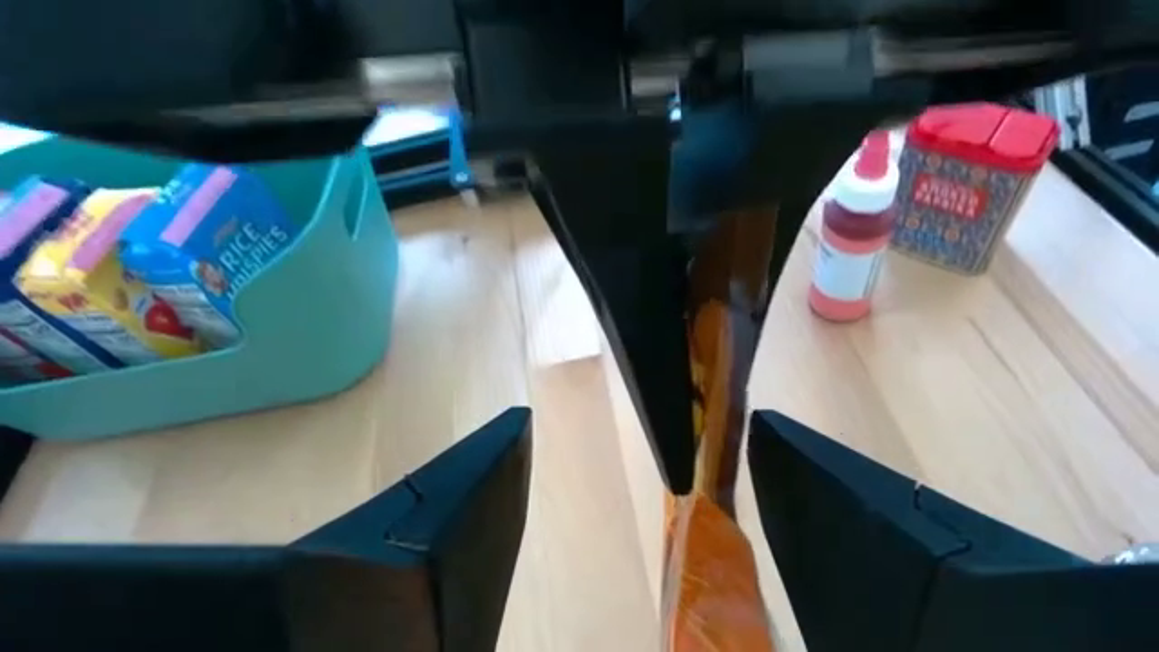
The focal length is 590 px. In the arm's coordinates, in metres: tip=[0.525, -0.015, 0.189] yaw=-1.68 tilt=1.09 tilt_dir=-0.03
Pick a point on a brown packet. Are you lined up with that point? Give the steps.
Brown packet: at (714, 616)
Going straight down, the gripper lands at: (640, 440)
Error right in the picture: about 0.010 m
Error up in the picture: about -0.025 m
Picture right, in the arm's axes = (cos(yaw), sin(yaw)) = (cos(-1.68), sin(-1.68)) = (-0.109, -0.994)
Picture up, in the arm's axes = (-sin(yaw), cos(yaw)) = (0.994, -0.109)
Move = error right * picture right + error up * picture up = 0.010 * (-0.109, -0.994) + (-0.025) * (0.994, -0.109) = (-0.026, -0.007) m
Target = tip + move = (0.525, -0.015) + (-0.026, -0.007) = (0.499, -0.022) m
Distance to move = sqrt((-0.026)^2 + (-0.007)^2) = 0.027 m
Lined up (within 0.02 m)? 0.027 >= 0.02, so no
